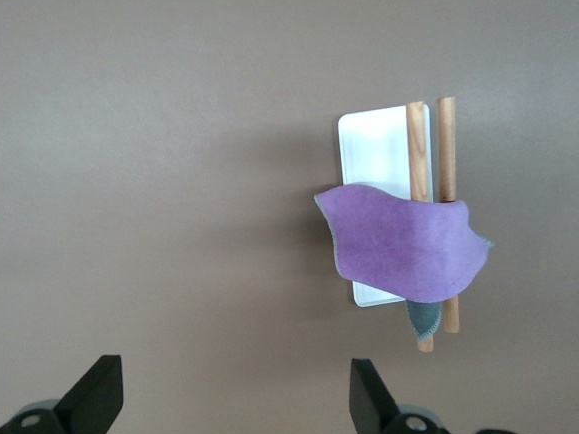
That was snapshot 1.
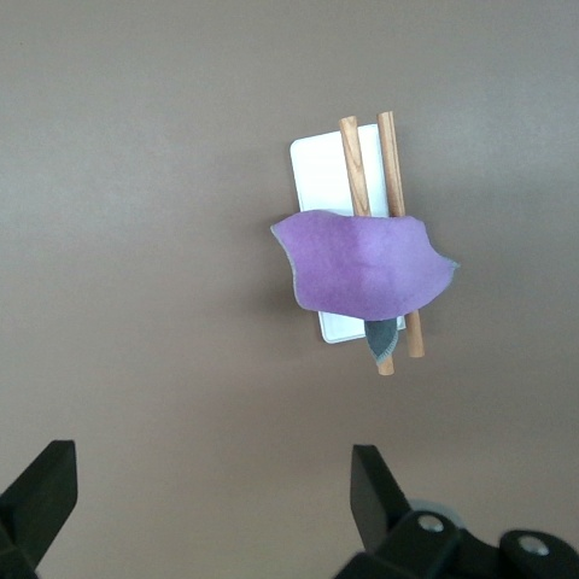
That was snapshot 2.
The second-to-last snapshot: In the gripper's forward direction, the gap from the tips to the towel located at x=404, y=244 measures 20.0 centimetres.
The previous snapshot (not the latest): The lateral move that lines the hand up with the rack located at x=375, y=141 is 14.3 centimetres right.
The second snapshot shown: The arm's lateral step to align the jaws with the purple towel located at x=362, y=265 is 11.5 centimetres right.
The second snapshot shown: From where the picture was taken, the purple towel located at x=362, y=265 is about 42.0 centimetres away.
